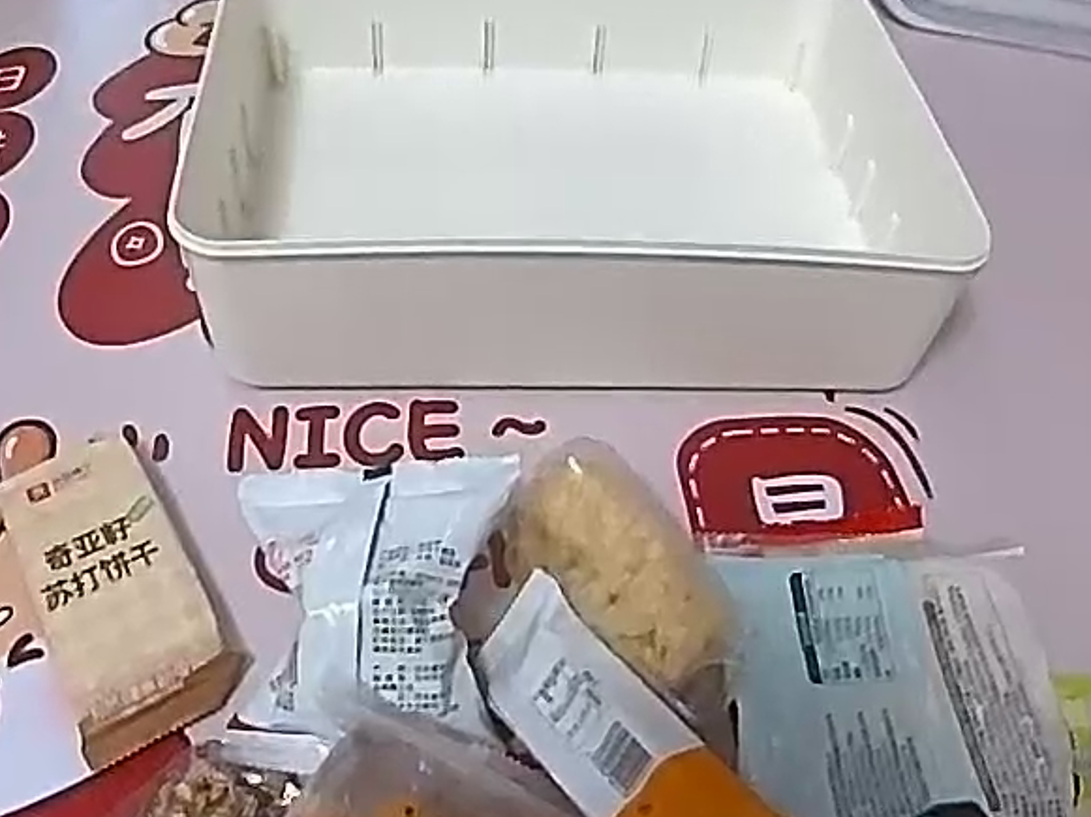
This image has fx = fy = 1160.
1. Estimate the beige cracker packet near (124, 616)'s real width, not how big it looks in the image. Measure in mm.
Roughly 60 millimeters
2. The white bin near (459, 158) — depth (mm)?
Roughly 561 millimeters
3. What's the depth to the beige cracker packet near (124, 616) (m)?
Roughly 0.396 meters
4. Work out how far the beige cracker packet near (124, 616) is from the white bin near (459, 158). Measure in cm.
Roughly 29.5 centimeters
